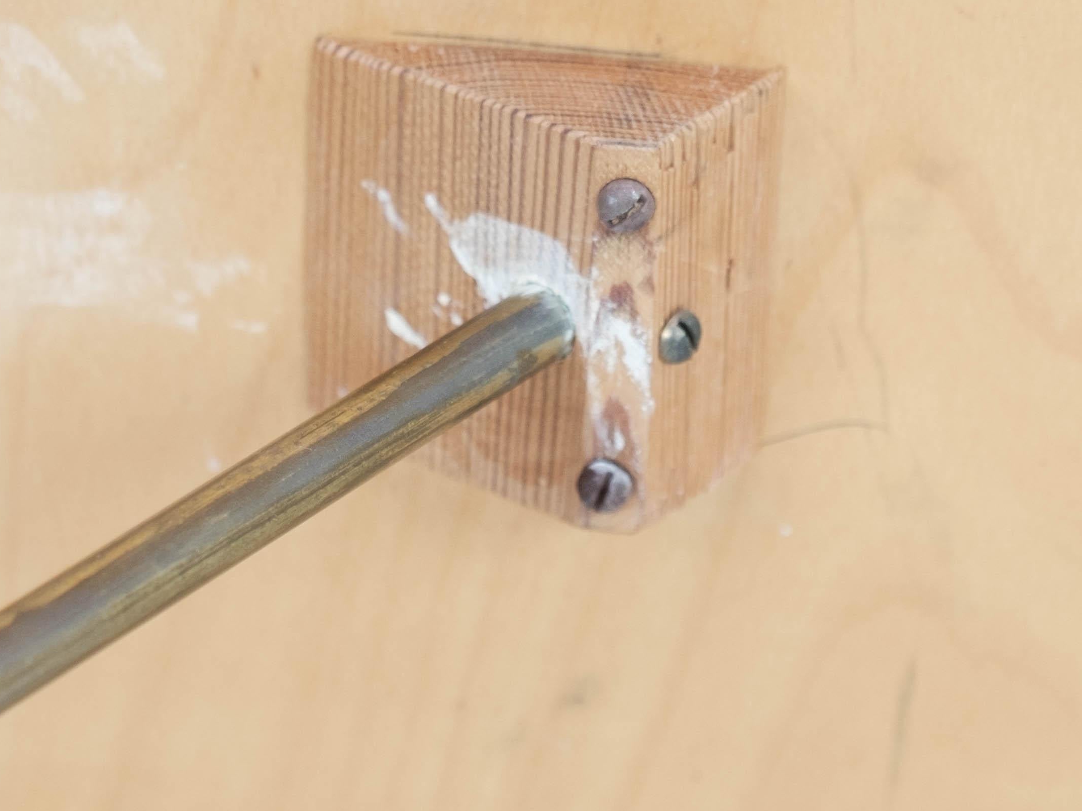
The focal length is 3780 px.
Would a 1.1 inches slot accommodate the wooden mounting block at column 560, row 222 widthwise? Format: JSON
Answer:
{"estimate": false}
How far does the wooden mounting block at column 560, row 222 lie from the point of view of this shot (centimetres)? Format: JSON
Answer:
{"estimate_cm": 47.9}
